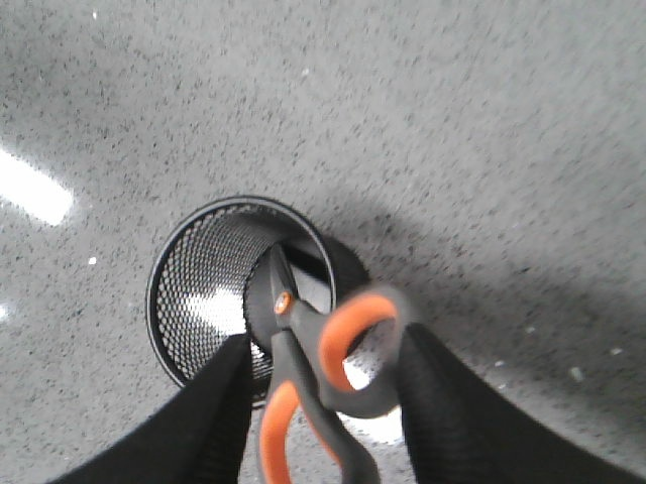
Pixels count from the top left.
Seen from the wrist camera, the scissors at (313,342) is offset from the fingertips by 0.4 centimetres to the left.
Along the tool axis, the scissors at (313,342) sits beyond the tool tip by 3.7 centimetres.
